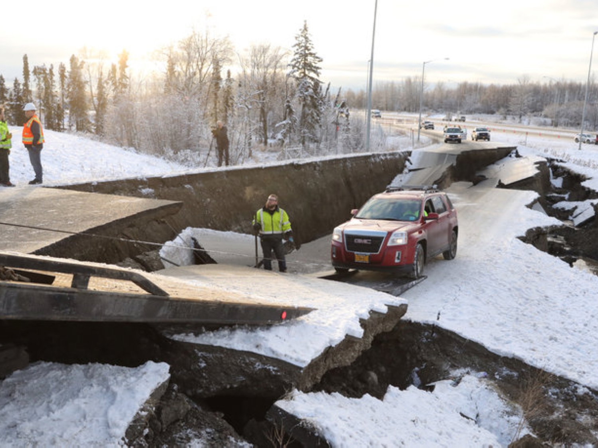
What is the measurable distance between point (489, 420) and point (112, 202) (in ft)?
22.9

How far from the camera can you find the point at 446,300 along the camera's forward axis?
34.2ft

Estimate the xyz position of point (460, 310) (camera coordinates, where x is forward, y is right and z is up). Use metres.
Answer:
(9.98, 3.15, -1.70)

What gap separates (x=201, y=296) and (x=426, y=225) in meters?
7.43

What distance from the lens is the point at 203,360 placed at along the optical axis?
18.4 ft

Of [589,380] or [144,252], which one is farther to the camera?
[144,252]

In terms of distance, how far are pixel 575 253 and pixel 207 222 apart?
49.0 ft

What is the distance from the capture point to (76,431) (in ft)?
14.4

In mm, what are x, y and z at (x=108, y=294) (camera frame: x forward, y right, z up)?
(4442, -1579, -583)

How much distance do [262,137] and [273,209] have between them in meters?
62.1

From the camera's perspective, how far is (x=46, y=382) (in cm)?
486

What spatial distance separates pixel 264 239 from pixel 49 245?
520cm

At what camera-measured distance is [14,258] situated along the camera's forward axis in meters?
3.85

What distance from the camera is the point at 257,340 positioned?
5863mm

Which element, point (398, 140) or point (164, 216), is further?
point (398, 140)

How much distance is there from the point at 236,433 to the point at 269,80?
236ft

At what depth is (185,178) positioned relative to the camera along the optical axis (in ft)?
43.5

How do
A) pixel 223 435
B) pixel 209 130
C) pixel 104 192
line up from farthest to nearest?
pixel 209 130
pixel 104 192
pixel 223 435

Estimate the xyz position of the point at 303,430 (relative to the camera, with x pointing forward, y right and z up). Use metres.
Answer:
(5.19, 0.05, -2.06)

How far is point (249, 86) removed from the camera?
70.8 m

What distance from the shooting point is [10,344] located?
16.6 ft

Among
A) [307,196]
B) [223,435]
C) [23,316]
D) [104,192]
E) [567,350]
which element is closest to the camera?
[23,316]

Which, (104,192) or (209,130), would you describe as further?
(209,130)
